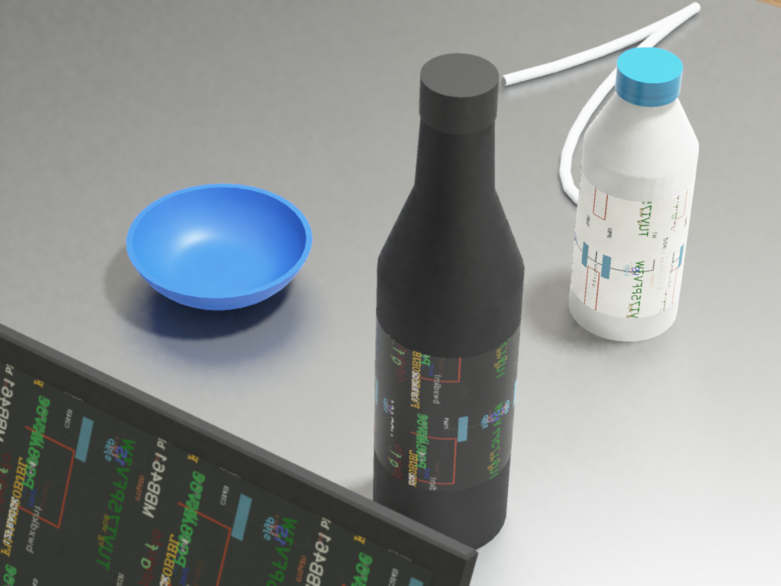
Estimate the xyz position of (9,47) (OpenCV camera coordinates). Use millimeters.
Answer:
(-220, -142, 1244)

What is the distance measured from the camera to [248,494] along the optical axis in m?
0.680

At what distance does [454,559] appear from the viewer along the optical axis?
647 millimetres

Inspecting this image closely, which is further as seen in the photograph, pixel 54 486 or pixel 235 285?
pixel 235 285

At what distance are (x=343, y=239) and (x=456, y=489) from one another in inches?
9.16

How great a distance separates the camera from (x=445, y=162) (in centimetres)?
82.4

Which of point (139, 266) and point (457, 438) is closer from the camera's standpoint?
point (457, 438)

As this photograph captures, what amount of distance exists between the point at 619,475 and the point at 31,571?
33.6 centimetres

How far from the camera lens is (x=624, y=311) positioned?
104.0 centimetres

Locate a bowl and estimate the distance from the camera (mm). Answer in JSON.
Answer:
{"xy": [219, 245], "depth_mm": 1099}

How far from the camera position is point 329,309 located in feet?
3.501

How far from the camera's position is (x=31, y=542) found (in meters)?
0.729

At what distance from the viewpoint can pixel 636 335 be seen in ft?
3.445

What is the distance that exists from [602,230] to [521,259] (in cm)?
15.3

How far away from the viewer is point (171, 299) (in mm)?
1050

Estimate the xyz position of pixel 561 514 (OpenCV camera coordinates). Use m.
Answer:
(0.076, 0.099, 0.960)

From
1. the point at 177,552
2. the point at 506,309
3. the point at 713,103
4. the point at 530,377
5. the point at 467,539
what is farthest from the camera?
the point at 713,103

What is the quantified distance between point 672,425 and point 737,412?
0.033 m
